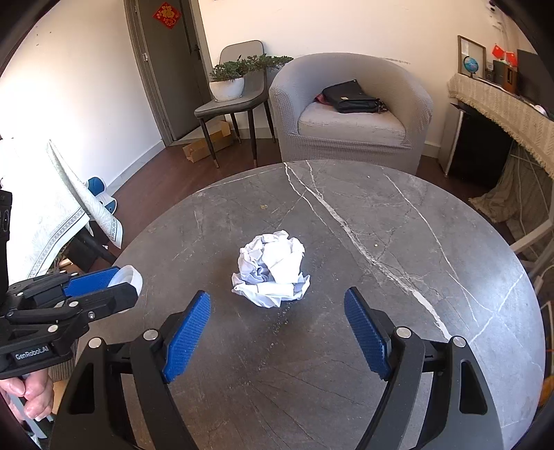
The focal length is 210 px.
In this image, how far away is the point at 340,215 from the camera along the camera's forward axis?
197 millimetres

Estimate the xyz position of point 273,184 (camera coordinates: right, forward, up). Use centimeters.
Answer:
(-0.4, 24.5, 5.8)

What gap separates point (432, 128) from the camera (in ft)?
3.427

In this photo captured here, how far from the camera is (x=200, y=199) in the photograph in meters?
0.246

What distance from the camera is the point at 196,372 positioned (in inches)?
4.57

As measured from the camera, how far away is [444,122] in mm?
965

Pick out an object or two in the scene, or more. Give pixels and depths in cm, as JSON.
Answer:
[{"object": "crumpled white paper ball", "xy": [274, 267], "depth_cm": 12.8}, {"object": "cardboard box", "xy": [199, 151], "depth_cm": 149.1}, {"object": "potted plant", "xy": [229, 82], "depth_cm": 99.6}, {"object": "lid", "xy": [133, 273], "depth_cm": 12.8}, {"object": "round dark marble table", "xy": [381, 224], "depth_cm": 18.2}, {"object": "grey armchair", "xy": [350, 114], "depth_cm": 83.9}]

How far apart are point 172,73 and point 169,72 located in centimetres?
4.7

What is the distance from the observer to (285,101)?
2.474 feet

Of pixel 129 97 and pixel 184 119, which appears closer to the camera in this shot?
pixel 129 97

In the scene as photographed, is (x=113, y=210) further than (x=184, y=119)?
No

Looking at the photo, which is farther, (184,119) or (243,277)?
(184,119)

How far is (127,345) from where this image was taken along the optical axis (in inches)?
2.49

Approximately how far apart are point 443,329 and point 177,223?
273mm

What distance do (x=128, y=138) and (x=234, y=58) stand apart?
49.56 inches

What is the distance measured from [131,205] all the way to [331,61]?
164.7 centimetres

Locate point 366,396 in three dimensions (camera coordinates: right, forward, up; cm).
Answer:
(5.5, 9.2, -9.9)

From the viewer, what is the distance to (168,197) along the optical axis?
4.085ft
